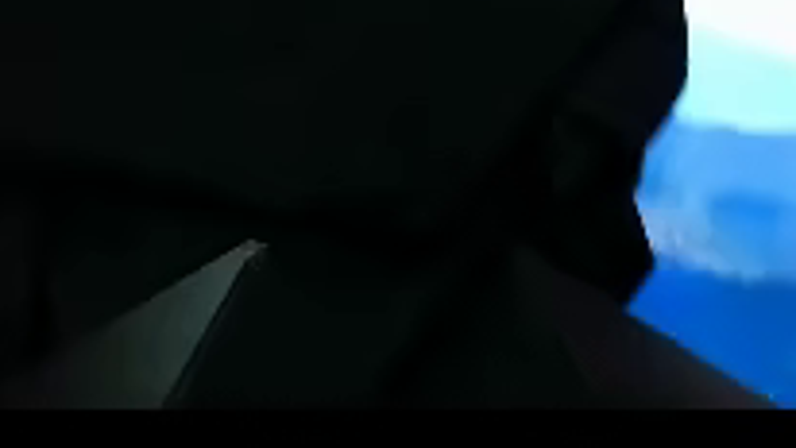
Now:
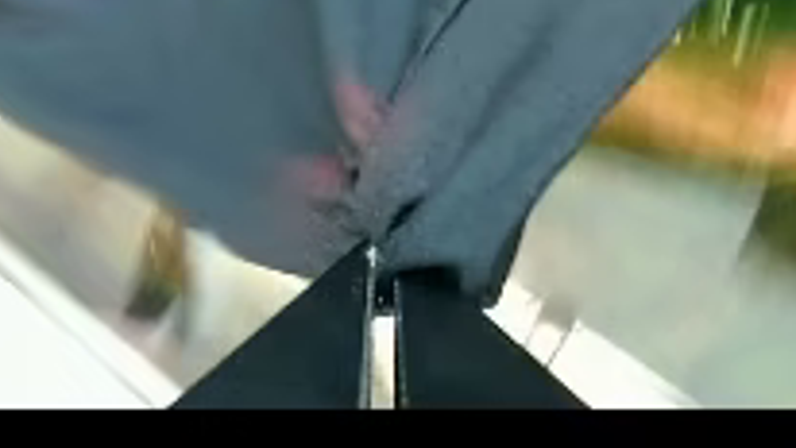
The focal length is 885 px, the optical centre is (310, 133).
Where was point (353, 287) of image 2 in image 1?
on the gripper
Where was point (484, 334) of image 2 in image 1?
on the gripper
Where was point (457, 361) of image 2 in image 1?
on the gripper
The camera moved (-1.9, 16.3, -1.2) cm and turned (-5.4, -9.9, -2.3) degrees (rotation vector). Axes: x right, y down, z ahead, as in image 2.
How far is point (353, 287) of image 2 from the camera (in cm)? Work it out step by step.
Match in image 1: it moves with the camera, so can't triangulate
Depth by eye ≈ 14.1 cm
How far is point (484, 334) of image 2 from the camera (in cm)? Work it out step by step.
Match in image 1: it moves with the camera, so can't triangulate
Depth by eye ≈ 12.3 cm
